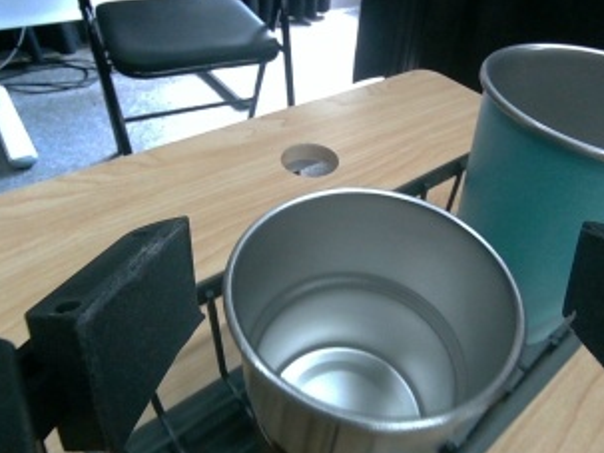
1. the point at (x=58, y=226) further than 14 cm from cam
yes
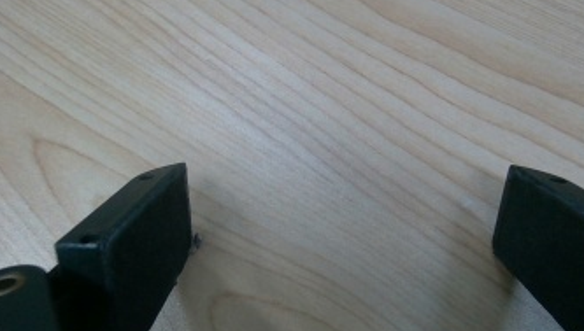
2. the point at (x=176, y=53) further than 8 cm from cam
yes
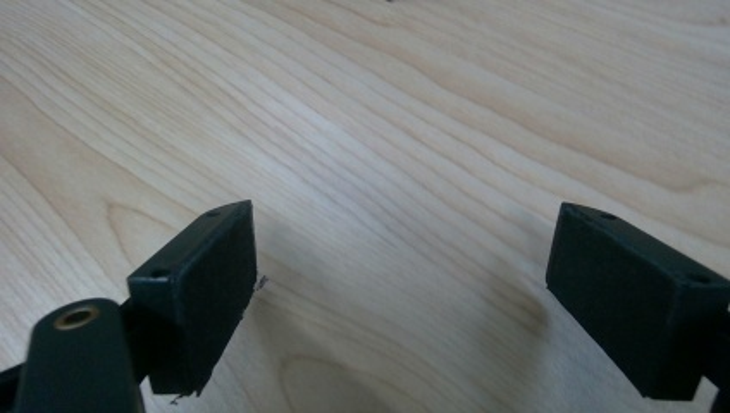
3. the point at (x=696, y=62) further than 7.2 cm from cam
yes
